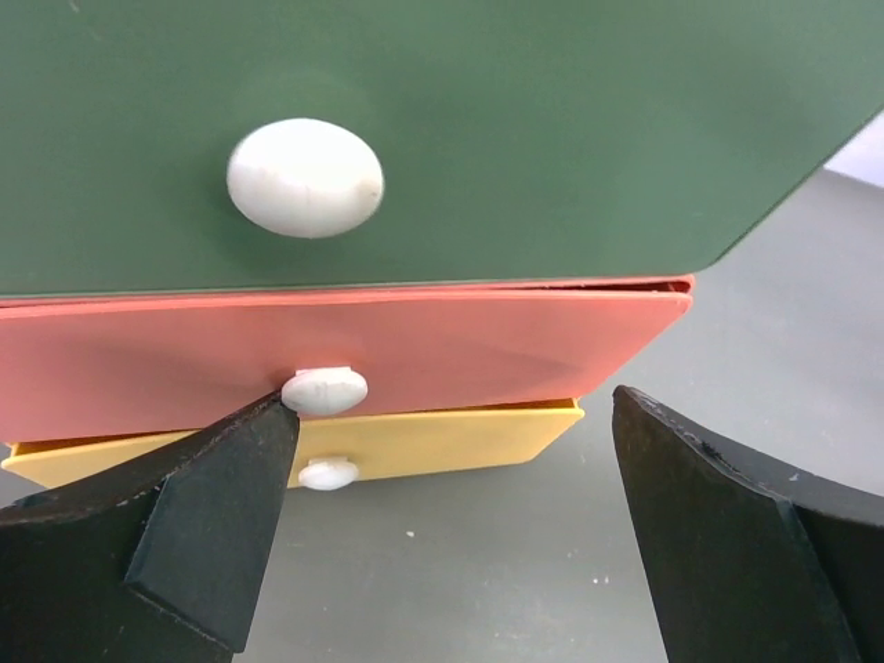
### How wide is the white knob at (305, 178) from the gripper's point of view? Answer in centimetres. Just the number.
2

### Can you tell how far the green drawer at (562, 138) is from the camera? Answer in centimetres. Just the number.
8

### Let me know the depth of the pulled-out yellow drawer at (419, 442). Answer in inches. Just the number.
8

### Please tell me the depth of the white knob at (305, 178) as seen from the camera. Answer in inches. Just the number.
3

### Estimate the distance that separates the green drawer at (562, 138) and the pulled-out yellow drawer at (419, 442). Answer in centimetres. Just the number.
14

